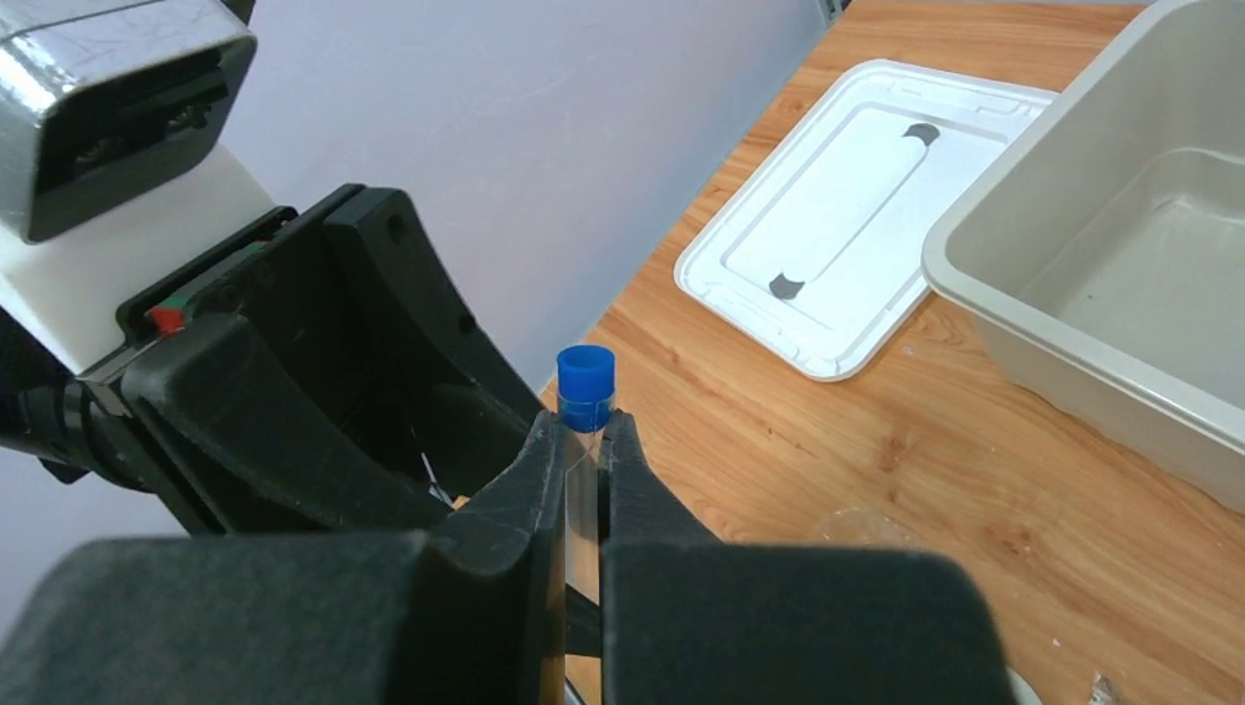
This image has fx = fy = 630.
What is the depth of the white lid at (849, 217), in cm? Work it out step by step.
Real size: about 29.9 cm
Endpoints: (752, 339), (962, 76)
Size in the image = sqrt((962 - 752)^2 + (339 - 76)^2) = 337 px
Depth = focal length * real size / size in the image = 630 * 29.9 / 337 = 55.9 cm
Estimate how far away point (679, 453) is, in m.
0.531
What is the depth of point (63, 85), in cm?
9.3
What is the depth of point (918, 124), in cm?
55.9
